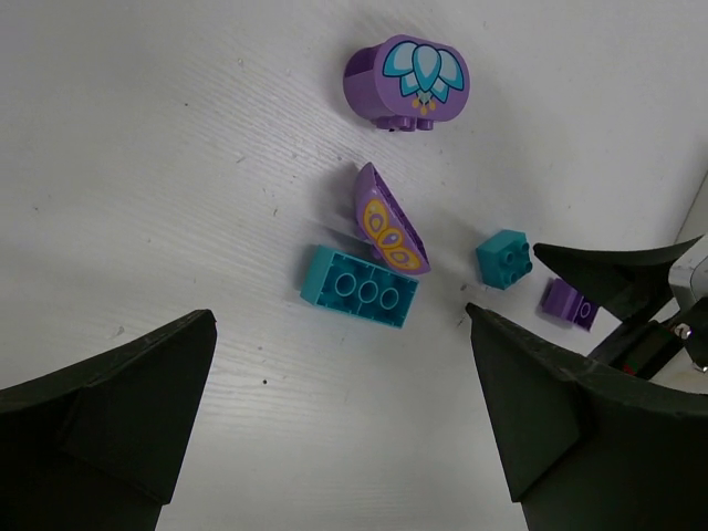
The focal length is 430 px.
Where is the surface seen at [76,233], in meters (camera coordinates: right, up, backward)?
(-0.121, 0.016, -0.185)

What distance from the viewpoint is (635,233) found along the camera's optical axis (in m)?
0.42

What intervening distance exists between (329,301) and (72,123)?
142 mm

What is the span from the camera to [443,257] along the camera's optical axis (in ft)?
0.97

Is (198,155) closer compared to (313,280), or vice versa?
(198,155)

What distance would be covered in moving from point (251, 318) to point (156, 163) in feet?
0.30

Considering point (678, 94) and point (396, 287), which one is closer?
point (396, 287)

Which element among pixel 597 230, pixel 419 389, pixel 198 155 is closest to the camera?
pixel 198 155

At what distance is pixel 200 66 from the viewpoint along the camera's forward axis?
7.67 inches

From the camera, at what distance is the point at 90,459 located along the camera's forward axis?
3.24 inches

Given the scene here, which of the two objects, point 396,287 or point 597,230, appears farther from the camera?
point 597,230

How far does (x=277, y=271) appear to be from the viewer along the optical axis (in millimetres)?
236

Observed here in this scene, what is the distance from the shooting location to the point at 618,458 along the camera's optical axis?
67mm

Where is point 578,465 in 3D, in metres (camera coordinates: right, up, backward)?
(0.041, -0.036, -0.079)

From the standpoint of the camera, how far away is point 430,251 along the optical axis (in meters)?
0.29

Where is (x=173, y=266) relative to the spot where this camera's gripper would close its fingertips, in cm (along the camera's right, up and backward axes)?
(-8.3, 1.9, -5.8)

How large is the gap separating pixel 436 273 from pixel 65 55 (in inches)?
9.03

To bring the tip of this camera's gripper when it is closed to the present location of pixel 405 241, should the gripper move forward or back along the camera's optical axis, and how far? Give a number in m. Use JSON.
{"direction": "forward", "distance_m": 0.085}

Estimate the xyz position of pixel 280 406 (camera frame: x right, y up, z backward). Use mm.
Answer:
(-45, -80, -256)

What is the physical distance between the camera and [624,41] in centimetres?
34.7

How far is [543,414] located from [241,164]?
17.6 centimetres

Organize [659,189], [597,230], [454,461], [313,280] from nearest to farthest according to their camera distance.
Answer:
[313,280]
[454,461]
[597,230]
[659,189]

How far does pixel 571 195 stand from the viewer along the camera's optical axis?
355 mm

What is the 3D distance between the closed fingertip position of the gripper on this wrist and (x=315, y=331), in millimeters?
111

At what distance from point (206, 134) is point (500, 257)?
20.2 centimetres

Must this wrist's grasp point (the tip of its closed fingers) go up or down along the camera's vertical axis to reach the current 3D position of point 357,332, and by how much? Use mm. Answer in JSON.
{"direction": "down", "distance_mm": 22}

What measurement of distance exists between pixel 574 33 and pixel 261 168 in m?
0.26
